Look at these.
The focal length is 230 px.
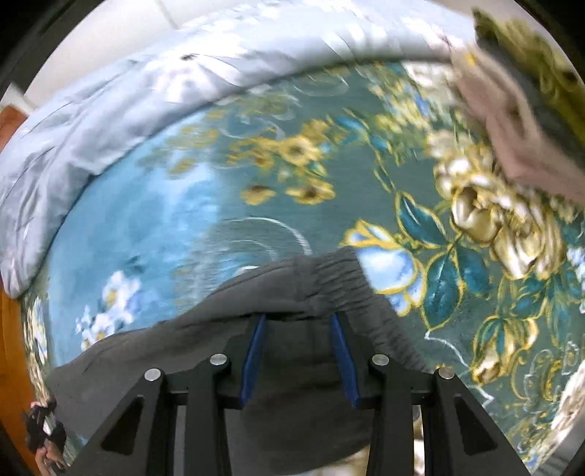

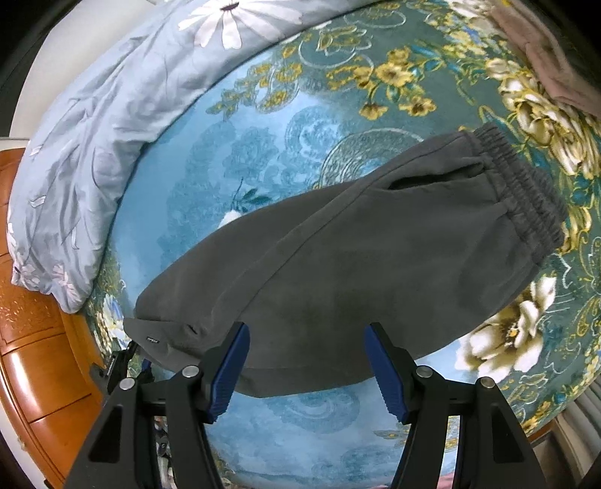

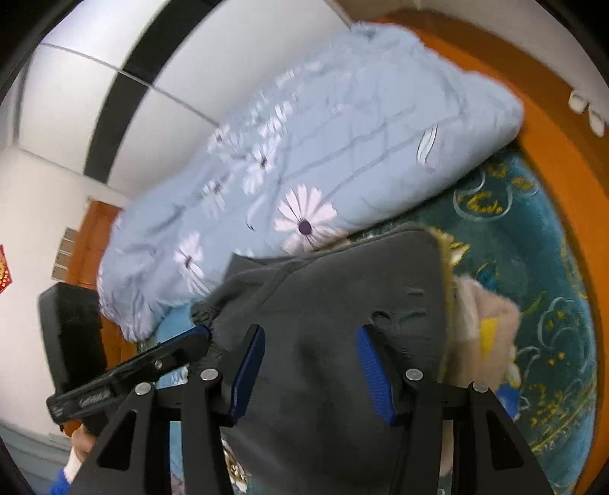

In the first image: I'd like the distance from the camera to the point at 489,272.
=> 15.9 cm
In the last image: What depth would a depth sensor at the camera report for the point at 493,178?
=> 26.5 cm
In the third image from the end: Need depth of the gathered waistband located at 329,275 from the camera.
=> 14.8 cm
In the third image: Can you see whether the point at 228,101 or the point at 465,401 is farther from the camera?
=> the point at 228,101
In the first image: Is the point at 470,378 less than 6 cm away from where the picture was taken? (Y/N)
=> N
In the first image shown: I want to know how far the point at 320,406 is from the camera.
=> 13.0 cm
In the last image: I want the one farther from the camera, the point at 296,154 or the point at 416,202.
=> the point at 296,154
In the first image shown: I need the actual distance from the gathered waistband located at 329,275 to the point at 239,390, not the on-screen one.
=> 9.7 cm
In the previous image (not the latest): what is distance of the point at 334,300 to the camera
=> 20.2 cm
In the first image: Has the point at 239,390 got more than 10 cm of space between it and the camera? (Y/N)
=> N
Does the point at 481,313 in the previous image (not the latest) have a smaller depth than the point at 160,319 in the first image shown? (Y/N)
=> Y
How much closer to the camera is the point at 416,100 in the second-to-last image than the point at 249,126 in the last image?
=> 54.0 cm
